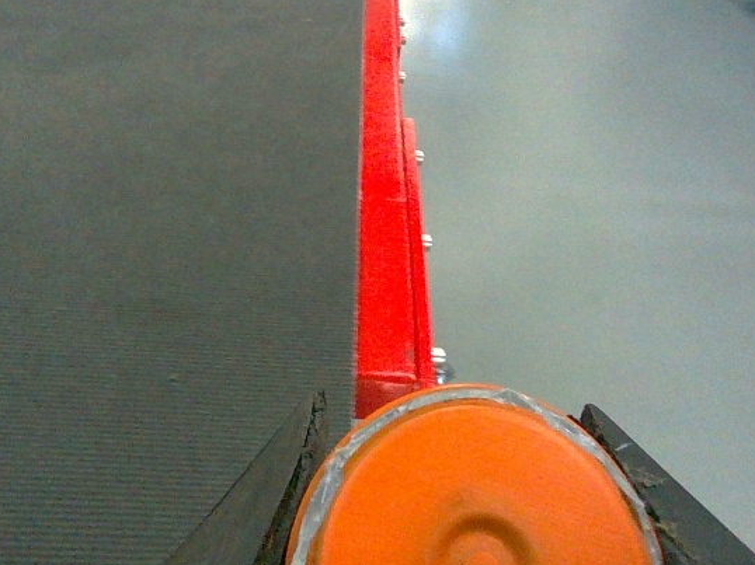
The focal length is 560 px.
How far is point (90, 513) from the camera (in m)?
0.218
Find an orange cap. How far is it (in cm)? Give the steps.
Pixel: (475, 505)
Endpoints: (312, 482), (632, 482)
Apparent size = 632 − 312 = 320 px
Physical size ≈ 4.0 cm
Distance = focal length × physical size ÷ apparent size = 560 × 4.0 ÷ 320 = 7.0 cm
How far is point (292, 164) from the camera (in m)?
0.378
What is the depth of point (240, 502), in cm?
6.8
